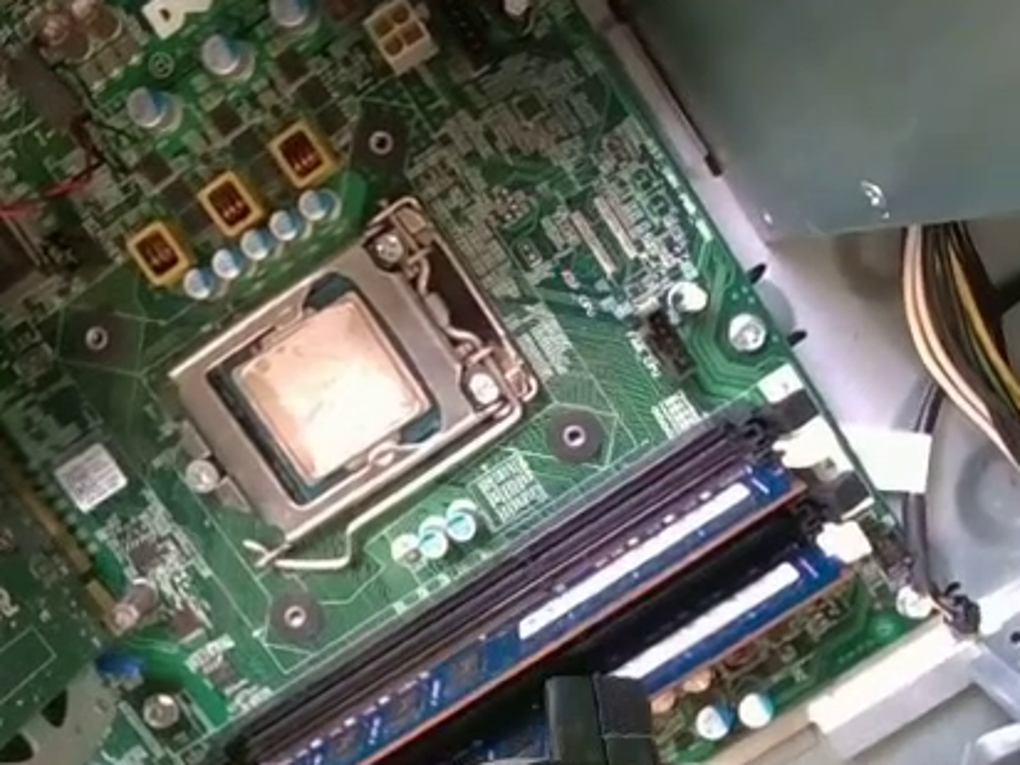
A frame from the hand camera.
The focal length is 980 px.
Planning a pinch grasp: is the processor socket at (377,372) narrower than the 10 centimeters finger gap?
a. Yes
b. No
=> a. Yes
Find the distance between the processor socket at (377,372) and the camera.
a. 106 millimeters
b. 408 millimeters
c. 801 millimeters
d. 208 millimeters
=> d. 208 millimeters
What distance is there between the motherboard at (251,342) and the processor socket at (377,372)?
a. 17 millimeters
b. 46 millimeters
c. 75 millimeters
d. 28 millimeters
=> d. 28 millimeters
